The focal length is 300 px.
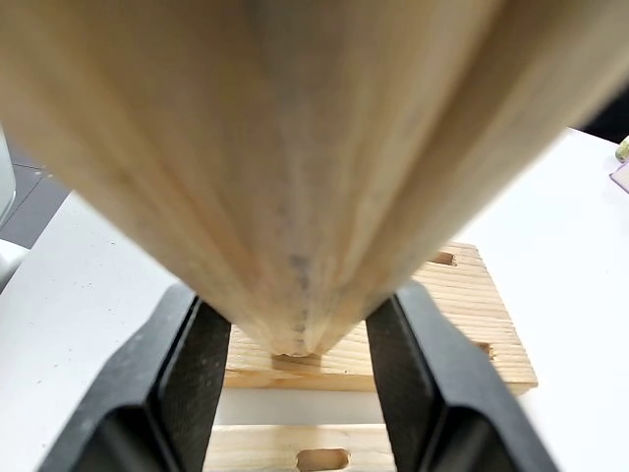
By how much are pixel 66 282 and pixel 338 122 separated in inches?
9.16

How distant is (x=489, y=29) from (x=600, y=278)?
0.383 m

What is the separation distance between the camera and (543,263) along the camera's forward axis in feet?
0.961

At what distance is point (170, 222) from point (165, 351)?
0.097 ft

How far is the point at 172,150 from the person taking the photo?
1.42 inches

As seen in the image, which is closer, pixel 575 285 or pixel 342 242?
pixel 342 242

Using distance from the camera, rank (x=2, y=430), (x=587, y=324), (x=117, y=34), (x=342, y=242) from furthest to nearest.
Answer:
1. (x=587, y=324)
2. (x=2, y=430)
3. (x=342, y=242)
4. (x=117, y=34)

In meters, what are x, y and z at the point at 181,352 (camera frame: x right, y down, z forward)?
(-0.026, 0.020, 0.062)

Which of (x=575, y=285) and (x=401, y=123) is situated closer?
(x=401, y=123)

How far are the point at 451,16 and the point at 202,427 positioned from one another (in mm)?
87

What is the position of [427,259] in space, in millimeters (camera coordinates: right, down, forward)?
(25, 1, 62)

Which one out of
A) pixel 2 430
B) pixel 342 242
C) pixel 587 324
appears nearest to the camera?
pixel 342 242

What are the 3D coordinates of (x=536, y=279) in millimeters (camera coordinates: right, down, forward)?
(211, 25, 278)

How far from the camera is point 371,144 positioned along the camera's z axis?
0.036m

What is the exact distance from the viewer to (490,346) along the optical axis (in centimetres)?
16.7

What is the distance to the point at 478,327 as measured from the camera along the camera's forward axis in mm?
172

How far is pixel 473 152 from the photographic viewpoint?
38 mm

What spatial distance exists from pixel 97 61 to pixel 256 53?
1.6 cm

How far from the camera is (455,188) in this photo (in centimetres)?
4.3

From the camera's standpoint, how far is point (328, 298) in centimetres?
6.5

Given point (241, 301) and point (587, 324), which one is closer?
point (241, 301)

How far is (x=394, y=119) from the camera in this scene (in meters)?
0.034

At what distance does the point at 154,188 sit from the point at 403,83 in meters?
0.033
